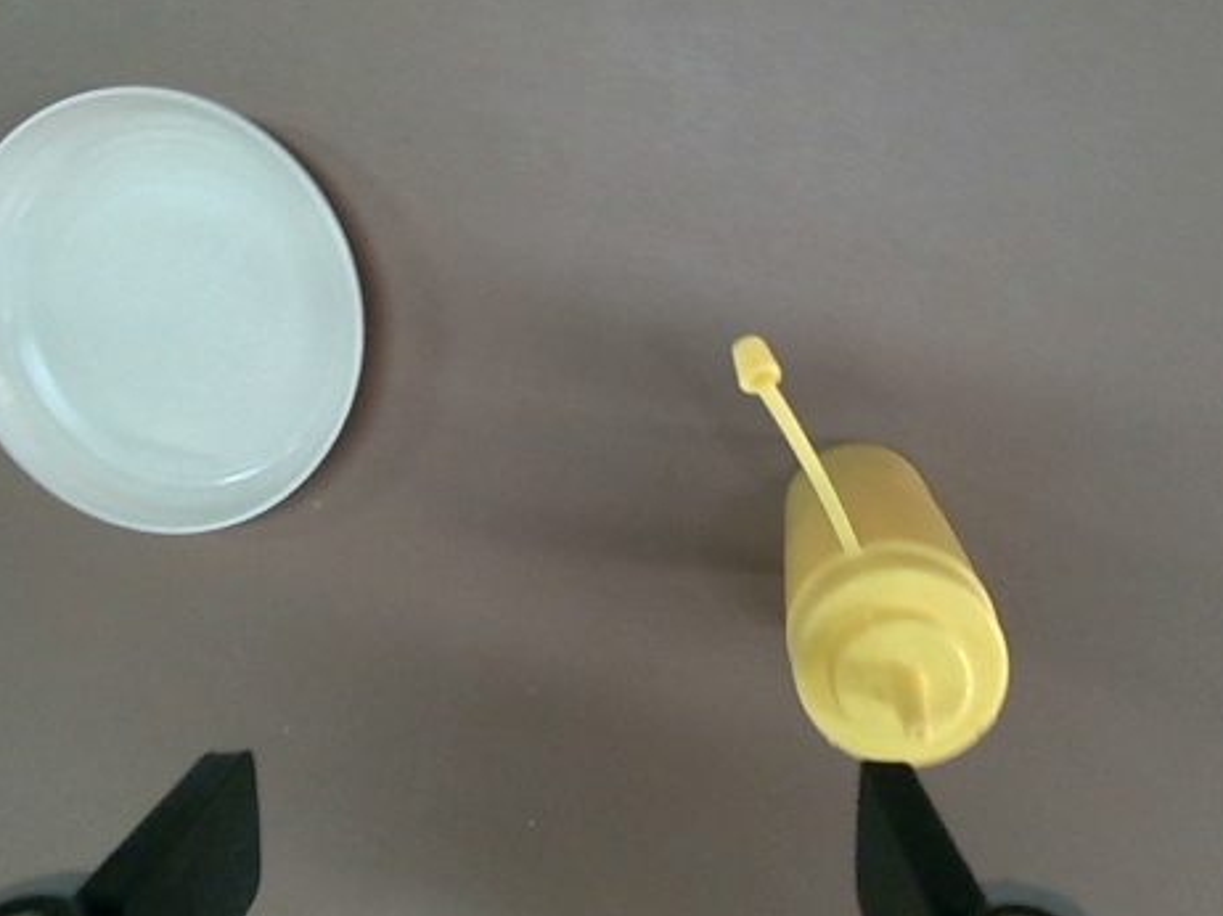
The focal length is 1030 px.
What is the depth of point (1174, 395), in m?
0.426
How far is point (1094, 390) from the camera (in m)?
0.430
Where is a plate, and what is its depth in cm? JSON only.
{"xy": [154, 295], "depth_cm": 47.1}
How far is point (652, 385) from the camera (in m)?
0.453
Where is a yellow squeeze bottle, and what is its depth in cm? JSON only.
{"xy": [896, 639], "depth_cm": 28.9}
